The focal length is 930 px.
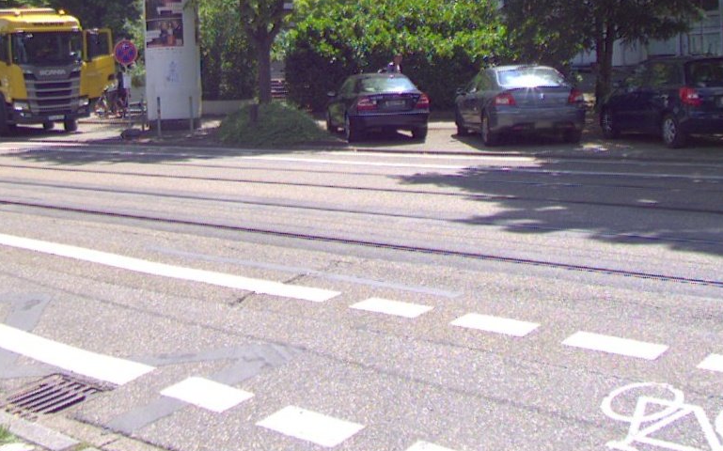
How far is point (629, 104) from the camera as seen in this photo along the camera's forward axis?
58.3ft

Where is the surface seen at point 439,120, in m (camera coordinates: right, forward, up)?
(1.87, 23.19, 2.49)

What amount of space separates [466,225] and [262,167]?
5.80 meters

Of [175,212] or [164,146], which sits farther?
[164,146]

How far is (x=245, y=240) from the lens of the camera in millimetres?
8190

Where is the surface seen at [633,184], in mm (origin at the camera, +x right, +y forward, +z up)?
(2958, 10815, 463)

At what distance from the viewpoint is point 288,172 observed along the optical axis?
13.1m

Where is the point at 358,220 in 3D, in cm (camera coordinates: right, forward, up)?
(-4, 886, 5)

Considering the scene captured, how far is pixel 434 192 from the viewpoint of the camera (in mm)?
10624

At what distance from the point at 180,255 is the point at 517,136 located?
38.3 feet

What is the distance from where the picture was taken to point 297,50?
28.5 m

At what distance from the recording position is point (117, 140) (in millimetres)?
21876

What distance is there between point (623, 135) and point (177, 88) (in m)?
12.2

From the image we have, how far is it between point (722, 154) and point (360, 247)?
8.79m

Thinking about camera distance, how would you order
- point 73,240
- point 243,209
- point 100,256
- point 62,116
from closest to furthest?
point 100,256 → point 73,240 → point 243,209 → point 62,116

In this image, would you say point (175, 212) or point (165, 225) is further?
point (175, 212)

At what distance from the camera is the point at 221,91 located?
31.2 meters

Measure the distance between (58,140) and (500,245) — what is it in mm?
17110

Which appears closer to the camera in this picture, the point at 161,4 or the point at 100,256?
the point at 100,256

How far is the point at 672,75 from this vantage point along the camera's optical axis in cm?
1624

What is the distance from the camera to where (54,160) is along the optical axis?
16364 mm

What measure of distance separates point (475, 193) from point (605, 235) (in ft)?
9.11

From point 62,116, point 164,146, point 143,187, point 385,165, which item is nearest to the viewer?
point 143,187
